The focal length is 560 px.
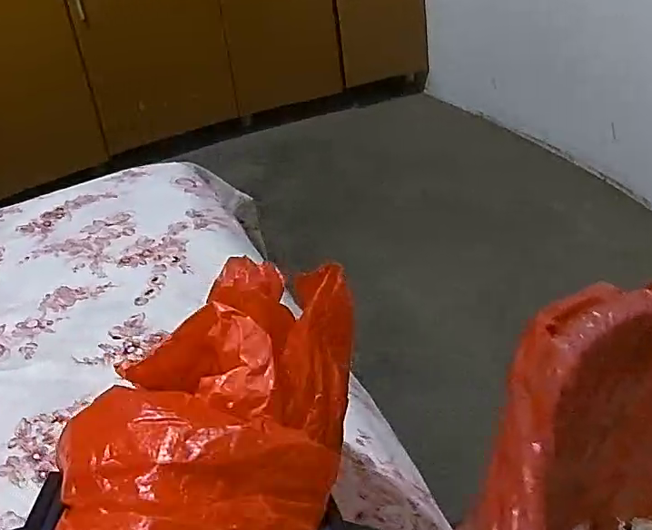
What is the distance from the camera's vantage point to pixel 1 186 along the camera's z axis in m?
1.383

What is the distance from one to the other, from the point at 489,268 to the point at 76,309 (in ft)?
3.255

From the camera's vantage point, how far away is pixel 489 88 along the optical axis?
1732 millimetres

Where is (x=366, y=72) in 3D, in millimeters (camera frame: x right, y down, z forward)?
(161, -653, 1837)

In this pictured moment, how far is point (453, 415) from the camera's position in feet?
2.723

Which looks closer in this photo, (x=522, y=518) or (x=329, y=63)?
(x=522, y=518)

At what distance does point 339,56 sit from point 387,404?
4.168 feet

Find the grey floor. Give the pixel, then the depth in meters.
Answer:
(459, 226), 1.270 meters

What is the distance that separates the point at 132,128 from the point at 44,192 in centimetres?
32.5

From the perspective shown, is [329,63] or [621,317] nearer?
[621,317]

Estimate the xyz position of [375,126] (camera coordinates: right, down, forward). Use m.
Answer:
(0.171, -0.443, 1.769)

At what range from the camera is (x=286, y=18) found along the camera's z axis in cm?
160.1

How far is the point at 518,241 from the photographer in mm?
1215

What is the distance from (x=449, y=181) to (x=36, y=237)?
1.245 meters

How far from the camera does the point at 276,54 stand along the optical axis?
164.6 centimetres

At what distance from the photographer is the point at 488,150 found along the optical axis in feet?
5.259

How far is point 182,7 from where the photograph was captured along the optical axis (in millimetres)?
1426

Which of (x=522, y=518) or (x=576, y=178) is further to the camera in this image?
(x=576, y=178)

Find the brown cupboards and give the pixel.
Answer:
(5, 99)
